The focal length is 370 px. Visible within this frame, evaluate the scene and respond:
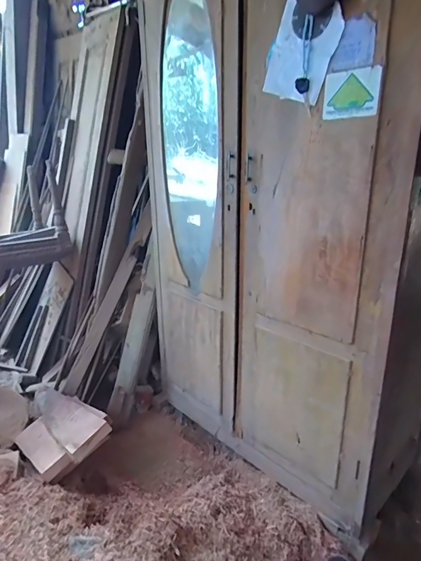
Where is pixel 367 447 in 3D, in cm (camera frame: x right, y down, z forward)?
(41.8, 44.3, 97.9)

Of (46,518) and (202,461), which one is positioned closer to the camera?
(46,518)

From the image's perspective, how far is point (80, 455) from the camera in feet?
3.65

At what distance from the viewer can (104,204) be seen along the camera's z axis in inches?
78.50

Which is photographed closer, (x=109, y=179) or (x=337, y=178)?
(x=337, y=178)

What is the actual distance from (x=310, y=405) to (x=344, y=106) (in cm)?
81.9

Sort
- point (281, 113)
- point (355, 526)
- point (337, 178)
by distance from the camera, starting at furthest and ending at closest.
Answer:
1. point (355, 526)
2. point (281, 113)
3. point (337, 178)

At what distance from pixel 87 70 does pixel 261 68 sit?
174.2cm

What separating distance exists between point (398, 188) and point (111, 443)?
1414 millimetres

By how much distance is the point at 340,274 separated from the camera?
929 mm

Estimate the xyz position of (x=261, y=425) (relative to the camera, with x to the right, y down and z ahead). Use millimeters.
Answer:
(179, 507, 1286)

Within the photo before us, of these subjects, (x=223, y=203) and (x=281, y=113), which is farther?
(x=223, y=203)

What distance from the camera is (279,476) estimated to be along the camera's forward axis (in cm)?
127.4

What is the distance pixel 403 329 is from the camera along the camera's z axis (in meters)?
1.18

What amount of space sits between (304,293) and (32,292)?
2.01 m

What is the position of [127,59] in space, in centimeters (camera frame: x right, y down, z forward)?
(-41.2, -109.7, 182.6)

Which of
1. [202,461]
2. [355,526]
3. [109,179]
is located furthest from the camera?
[109,179]

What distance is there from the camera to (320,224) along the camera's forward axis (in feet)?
3.08

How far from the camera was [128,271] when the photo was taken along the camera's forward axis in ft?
5.84

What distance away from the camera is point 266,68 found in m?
1.02

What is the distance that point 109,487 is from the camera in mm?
1331

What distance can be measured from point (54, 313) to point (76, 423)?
3.479 feet

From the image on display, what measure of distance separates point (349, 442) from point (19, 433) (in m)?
1.27
